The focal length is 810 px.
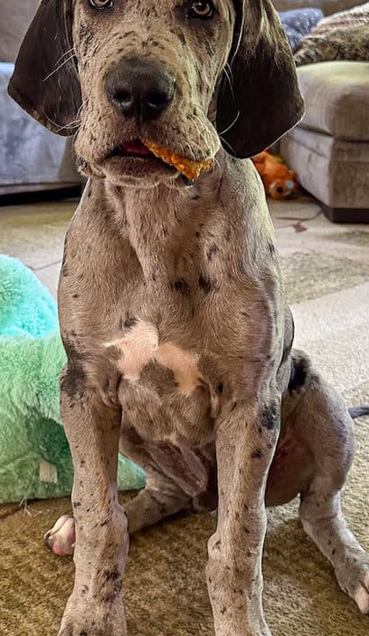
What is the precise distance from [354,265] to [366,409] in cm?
179

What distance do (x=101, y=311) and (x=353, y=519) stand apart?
0.82 meters

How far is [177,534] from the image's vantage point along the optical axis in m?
1.75

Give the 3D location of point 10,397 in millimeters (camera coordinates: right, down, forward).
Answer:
(-398, 181, 1853)

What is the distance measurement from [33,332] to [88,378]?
0.86 meters

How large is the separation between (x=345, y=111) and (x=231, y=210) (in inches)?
133

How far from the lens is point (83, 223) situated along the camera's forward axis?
1431 mm

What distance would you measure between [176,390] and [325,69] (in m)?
4.19

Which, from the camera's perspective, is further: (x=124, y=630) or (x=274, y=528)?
(x=274, y=528)

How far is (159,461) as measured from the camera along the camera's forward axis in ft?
5.49

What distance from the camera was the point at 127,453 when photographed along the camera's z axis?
172 cm

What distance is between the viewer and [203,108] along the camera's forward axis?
49.7 inches

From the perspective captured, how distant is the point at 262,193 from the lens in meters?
1.51

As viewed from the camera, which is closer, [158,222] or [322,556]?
[158,222]

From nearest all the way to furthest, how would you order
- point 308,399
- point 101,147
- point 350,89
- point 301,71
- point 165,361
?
point 101,147 → point 165,361 → point 308,399 → point 350,89 → point 301,71

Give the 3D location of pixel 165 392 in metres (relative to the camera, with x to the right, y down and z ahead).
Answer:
(-0.03, 0.13, 1.43)

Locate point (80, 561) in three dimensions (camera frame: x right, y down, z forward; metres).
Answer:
(-0.18, 0.43, 1.42)

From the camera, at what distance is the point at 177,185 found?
1.25m

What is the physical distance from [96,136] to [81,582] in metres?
0.76

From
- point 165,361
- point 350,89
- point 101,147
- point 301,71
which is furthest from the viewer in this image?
point 301,71

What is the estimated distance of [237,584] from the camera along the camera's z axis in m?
1.36

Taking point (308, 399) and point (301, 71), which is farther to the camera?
point (301, 71)

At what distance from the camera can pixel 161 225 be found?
1360mm
